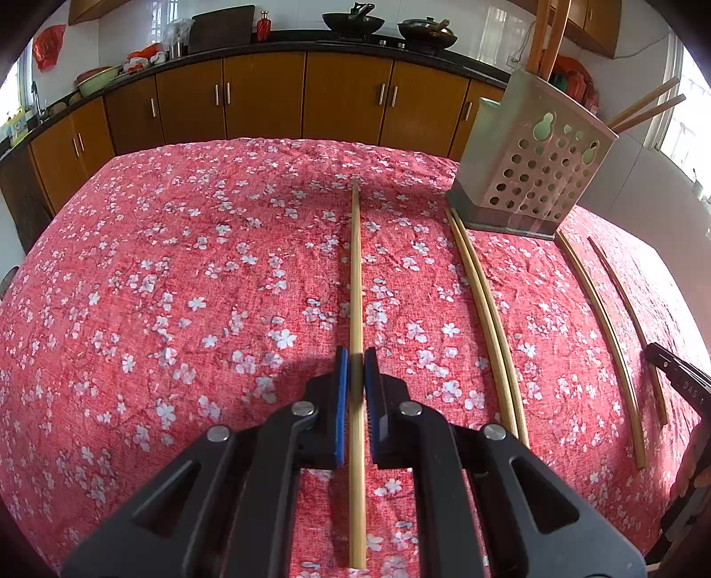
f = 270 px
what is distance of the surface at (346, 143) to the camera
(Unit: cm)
29 cm
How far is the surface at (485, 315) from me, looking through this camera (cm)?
15 cm
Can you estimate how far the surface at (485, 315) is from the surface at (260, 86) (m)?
1.31 m
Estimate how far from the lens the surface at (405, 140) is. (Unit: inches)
48 in
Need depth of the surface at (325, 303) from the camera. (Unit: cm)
15 cm
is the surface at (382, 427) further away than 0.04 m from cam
Yes
